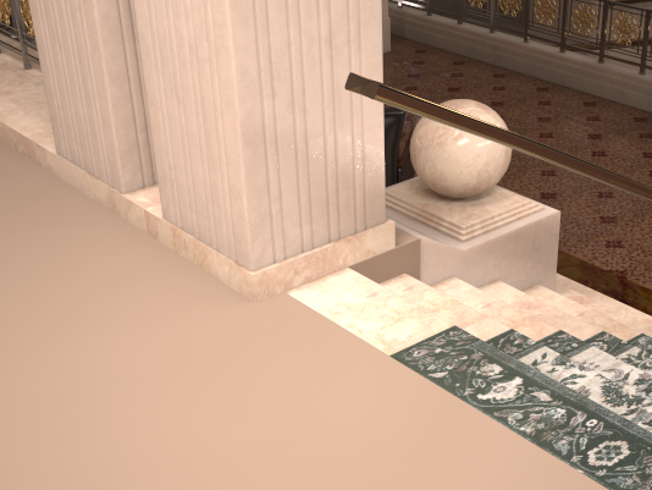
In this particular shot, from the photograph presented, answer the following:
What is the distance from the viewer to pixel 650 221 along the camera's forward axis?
23.3 feet

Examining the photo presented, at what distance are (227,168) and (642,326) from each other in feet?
7.73

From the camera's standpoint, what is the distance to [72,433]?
3573 millimetres

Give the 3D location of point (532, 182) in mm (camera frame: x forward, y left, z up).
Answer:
(7759, -1493, 445)

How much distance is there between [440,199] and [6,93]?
2712mm

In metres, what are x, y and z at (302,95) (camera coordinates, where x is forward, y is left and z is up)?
(4.16, 0.09, 0.56)

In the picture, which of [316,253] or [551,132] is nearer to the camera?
[316,253]

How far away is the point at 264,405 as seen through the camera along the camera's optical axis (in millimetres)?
3666

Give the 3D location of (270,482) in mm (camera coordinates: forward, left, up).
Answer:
(3286, 172, -732)

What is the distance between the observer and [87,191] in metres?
5.35

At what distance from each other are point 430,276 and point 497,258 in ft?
1.45

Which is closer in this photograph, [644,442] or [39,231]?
[644,442]

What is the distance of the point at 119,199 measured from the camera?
5.08 meters

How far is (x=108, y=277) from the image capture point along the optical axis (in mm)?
4572

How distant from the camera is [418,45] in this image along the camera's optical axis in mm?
10972

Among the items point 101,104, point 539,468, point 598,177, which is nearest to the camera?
point 539,468

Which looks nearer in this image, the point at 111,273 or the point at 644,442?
the point at 644,442

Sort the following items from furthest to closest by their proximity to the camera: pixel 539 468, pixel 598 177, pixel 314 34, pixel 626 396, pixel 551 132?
pixel 551 132
pixel 598 177
pixel 314 34
pixel 626 396
pixel 539 468

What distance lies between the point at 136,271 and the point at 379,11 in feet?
4.84

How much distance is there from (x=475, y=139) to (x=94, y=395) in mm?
2278

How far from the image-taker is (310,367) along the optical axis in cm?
387

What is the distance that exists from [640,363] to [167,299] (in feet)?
6.55

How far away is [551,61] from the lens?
9737 millimetres
